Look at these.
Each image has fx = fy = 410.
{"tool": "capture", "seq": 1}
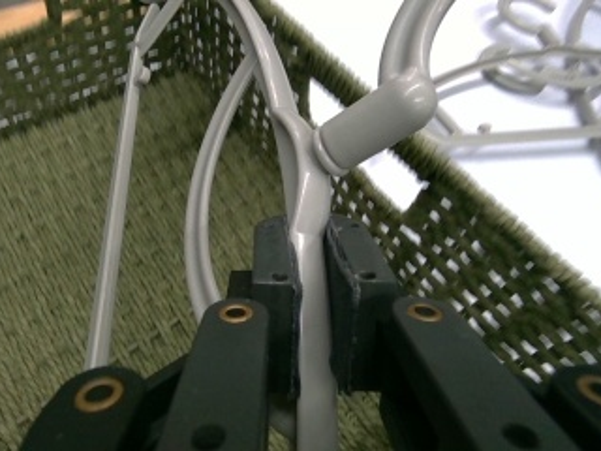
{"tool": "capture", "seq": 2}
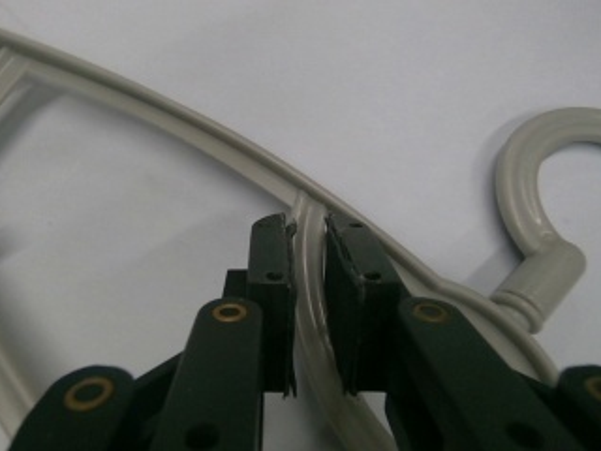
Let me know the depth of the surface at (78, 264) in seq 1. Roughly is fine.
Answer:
9in
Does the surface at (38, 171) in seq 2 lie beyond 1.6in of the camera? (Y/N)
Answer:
Y
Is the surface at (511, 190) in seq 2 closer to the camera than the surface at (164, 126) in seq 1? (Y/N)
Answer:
Y
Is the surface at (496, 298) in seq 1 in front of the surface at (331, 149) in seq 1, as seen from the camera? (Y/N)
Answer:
N
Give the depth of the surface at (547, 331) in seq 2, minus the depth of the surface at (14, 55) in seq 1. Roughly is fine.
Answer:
-6in
